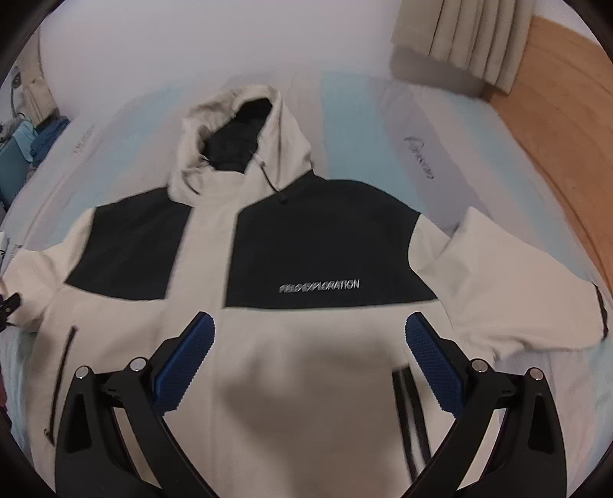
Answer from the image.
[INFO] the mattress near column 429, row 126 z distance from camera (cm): 46
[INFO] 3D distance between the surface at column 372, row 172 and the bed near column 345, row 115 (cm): 20
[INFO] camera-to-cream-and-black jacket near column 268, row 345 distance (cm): 19
